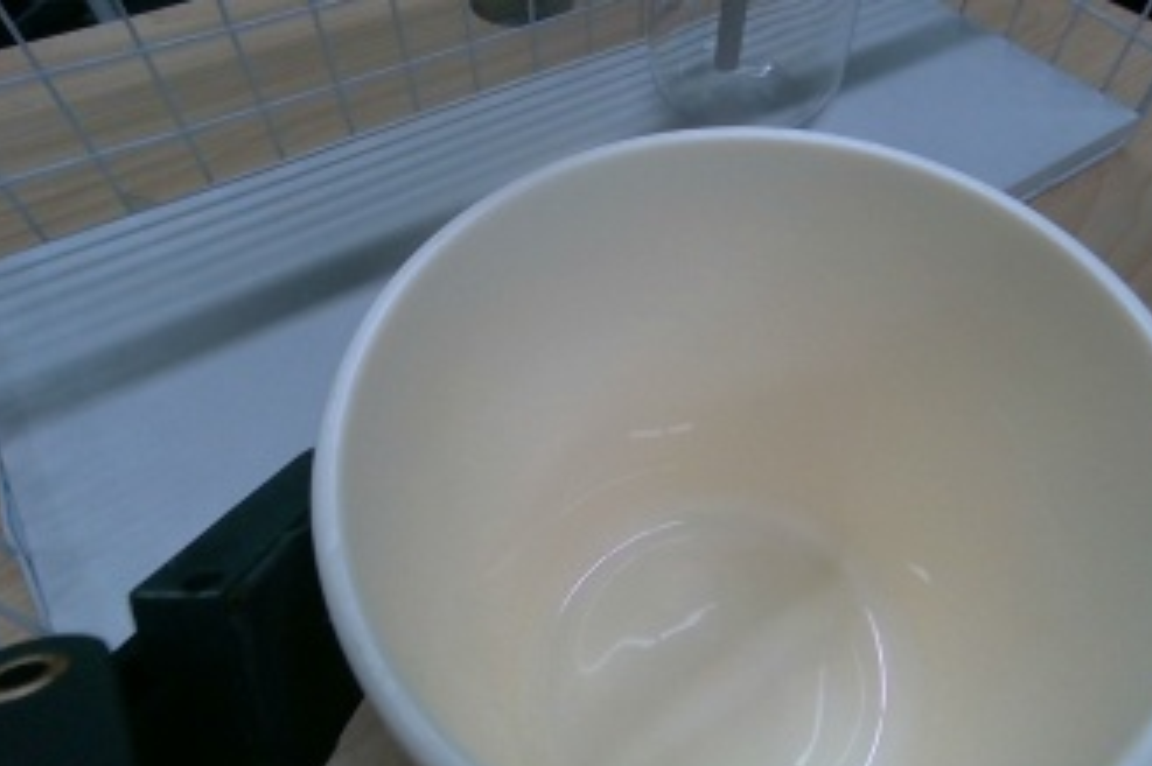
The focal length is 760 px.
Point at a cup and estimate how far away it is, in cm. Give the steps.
Pixel: (747, 57)
Opposite edges: (653, 62), (845, 62)
Span in pixels = 845 - 653 = 192 px
True span ≈ 6.7 cm
Depth = focal length × true span / span in pixels = 760 × 6.7 / 192 = 26.5 cm
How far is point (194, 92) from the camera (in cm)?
30.8
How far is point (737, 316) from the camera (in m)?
0.112
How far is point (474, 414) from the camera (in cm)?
9.4
